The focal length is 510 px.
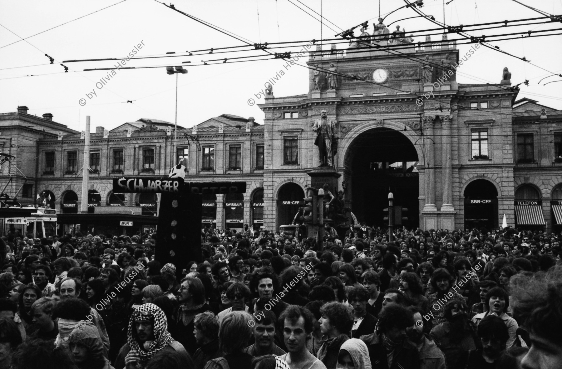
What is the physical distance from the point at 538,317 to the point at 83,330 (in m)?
3.56

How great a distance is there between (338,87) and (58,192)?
3457cm

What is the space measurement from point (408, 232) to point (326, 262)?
23300 mm

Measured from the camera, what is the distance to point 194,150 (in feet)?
180

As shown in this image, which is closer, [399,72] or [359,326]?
[359,326]

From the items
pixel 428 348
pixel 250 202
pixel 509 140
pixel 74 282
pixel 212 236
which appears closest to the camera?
pixel 428 348

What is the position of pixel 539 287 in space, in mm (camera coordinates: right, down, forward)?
(1091, 437, 2164)

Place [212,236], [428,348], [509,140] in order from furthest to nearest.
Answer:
1. [509,140]
2. [212,236]
3. [428,348]

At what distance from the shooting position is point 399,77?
1750 inches

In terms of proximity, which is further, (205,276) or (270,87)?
(270,87)

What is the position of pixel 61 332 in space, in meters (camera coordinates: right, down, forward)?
(-2.16, 1.45, 5.02)

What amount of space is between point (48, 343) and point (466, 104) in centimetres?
4445

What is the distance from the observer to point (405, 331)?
192 inches

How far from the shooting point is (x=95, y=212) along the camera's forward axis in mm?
37062

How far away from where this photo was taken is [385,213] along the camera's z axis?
877 inches

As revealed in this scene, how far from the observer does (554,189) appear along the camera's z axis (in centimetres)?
4431

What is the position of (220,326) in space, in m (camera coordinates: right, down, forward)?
(-0.53, 1.26, 4.55)

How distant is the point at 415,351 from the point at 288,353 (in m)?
1.21

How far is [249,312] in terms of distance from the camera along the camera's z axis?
6422mm

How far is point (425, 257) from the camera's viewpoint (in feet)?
51.3

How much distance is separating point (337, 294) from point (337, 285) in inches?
4.6

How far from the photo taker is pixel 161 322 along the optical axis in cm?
451
